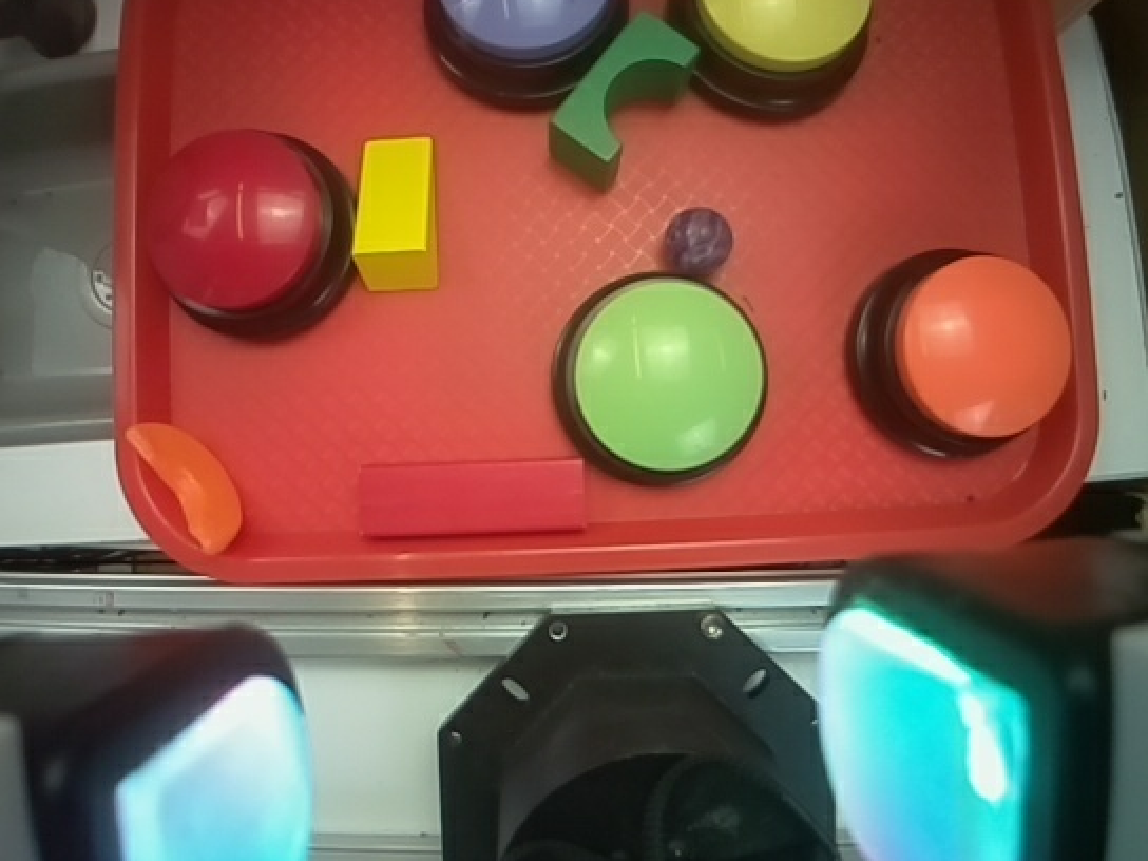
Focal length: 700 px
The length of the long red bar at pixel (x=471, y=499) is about 0.090 m.
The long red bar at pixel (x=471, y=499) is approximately 0.028 m in width.
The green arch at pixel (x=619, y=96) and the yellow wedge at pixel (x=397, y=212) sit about 0.102 m from each other.
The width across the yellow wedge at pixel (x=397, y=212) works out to 0.032 m.
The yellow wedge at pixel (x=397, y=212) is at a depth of 0.275 m.
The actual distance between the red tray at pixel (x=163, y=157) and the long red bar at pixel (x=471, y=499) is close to 0.202 m.
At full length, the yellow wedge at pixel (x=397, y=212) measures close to 0.062 m.
